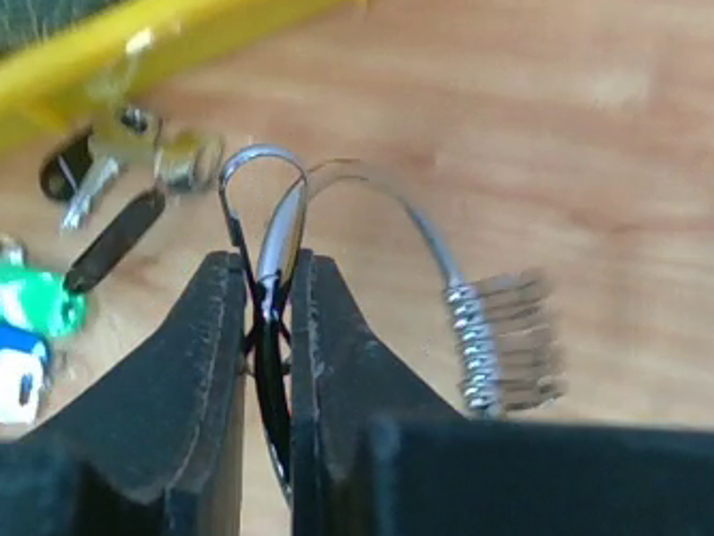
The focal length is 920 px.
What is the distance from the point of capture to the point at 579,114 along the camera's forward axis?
30.1 centimetres

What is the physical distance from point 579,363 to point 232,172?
0.436ft

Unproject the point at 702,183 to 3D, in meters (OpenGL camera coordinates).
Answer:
(0.104, 0.026, -0.289)

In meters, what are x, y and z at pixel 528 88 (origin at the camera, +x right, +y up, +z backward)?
(0.056, 0.060, -0.307)

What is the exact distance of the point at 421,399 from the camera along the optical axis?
91mm

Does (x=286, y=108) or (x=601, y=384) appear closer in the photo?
(x=601, y=384)

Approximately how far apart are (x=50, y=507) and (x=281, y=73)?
1.009 feet

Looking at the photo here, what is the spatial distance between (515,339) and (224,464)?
22.9 centimetres

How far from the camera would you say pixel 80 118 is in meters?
0.34

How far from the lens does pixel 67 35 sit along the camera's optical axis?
281 mm

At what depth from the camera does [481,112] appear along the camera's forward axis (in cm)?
30.9

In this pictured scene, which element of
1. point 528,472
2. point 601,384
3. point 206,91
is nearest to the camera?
point 528,472

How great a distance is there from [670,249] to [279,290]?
7.69 inches

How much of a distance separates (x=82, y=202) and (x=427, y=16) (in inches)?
5.69

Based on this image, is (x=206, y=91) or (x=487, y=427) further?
(x=206, y=91)

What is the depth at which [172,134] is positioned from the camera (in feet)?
1.11

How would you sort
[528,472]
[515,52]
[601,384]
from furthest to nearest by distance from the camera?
[515,52] > [601,384] > [528,472]

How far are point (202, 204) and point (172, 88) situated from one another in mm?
48

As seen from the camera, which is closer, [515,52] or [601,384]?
[601,384]

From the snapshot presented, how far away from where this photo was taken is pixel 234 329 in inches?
4.24

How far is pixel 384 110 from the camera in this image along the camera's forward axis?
1.043ft

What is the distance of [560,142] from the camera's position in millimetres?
301

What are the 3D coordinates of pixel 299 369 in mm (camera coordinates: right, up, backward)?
(-6, -10, -97)
